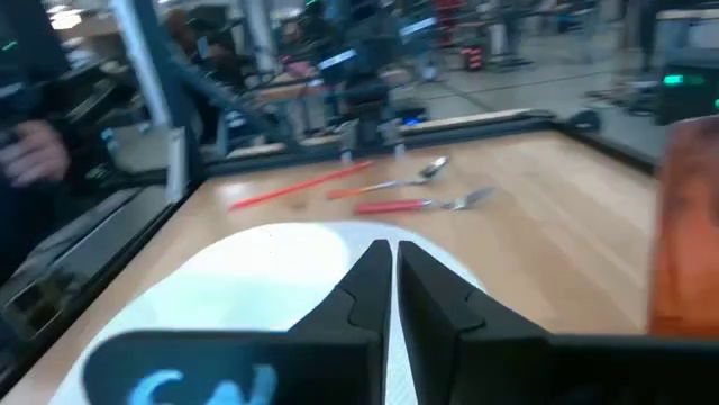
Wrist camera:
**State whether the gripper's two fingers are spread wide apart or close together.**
Close together

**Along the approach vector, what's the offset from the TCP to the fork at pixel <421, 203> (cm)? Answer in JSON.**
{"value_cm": 38.3}

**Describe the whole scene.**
A black gripper hovers over a wooden tabletop with a round white plate-like surface in front of it. Beyond that lie a few utensils with red or orange handles, including a fork and a spoon, and an orange-brown object stands at the right edge. The blurry background shows a busy workshop or lab with equipment, and part of a person's hand is visible on the left.

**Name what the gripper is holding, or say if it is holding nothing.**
Nothing

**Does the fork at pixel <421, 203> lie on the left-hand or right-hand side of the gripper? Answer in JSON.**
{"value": "right"}

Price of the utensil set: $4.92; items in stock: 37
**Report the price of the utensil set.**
$4.92

